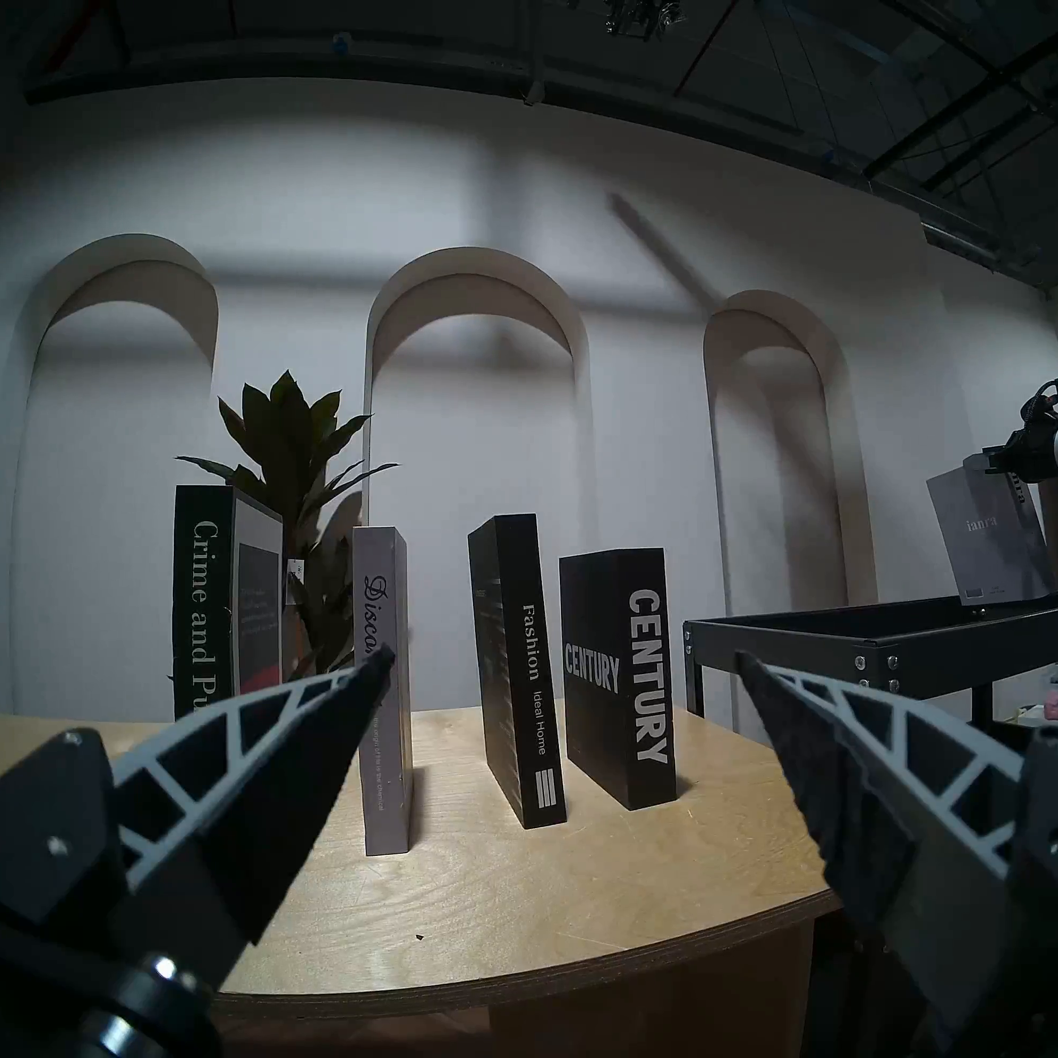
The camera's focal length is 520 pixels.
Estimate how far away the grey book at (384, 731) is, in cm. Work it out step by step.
Real size ≈ 23.8 cm
Endpoints: (378, 527), (388, 853)
Size in pixels = √((388 − 378)² + (853 − 527)²) = 326 px
Distance = focal length × real size / size in pixels = 520 × 23.8 / 326 = 38.0 cm
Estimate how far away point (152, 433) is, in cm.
161.1
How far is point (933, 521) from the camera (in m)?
2.310
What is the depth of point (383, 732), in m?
0.359
